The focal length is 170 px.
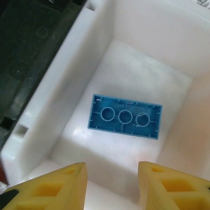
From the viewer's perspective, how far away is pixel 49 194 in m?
0.07

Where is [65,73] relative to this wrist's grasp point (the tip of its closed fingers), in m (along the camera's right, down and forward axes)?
(-0.028, -0.055, 0.012)

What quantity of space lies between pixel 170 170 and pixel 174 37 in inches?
3.95

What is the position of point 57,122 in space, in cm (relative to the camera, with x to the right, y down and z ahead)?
(-3.9, 1.4, 14.1)

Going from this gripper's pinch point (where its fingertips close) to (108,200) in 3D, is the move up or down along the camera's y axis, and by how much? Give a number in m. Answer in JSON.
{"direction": "down", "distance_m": 0.045}

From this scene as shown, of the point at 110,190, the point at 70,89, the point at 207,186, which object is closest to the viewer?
the point at 207,186

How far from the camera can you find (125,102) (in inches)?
5.71

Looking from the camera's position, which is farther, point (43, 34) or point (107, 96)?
point (43, 34)

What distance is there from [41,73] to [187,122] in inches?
4.84

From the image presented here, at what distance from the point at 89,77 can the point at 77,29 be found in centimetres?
7.1

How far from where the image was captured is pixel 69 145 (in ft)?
0.57

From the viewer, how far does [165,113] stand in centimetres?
17.7

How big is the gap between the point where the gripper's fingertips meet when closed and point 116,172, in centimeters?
8.5

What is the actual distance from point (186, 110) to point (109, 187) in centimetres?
10.7

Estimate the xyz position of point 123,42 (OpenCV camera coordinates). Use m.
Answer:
(0.020, -0.068, 0.186)

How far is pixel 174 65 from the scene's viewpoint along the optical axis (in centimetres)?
17.3

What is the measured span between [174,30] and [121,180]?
0.14 meters

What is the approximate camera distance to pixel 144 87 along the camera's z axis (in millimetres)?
181

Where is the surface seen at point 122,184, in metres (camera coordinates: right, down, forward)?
(0.017, 0.080, 0.170)

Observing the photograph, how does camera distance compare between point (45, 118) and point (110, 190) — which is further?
point (110, 190)

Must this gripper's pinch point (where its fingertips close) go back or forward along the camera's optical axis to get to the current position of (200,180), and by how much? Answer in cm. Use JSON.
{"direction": "back", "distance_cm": 2.6}

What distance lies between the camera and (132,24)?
143mm

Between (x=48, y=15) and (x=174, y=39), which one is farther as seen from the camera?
(x=48, y=15)

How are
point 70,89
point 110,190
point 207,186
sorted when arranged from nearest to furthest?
point 207,186, point 70,89, point 110,190

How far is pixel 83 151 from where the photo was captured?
0.571 ft

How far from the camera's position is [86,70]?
0.15m
